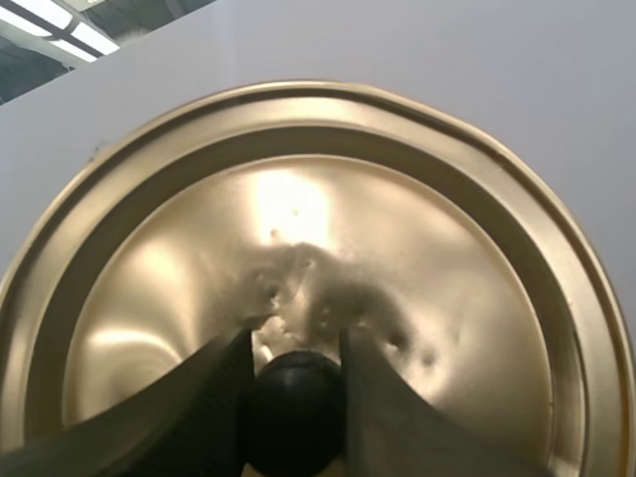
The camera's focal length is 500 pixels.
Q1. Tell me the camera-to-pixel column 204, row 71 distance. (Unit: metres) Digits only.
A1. 0.372

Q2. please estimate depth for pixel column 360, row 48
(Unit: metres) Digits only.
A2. 0.358

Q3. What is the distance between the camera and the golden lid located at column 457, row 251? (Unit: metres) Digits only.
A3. 0.140

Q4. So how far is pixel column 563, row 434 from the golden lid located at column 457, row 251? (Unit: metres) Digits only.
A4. 0.057

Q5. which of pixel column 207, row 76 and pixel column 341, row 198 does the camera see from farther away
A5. pixel column 207, row 76

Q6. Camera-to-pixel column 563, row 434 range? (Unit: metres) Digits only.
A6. 0.132

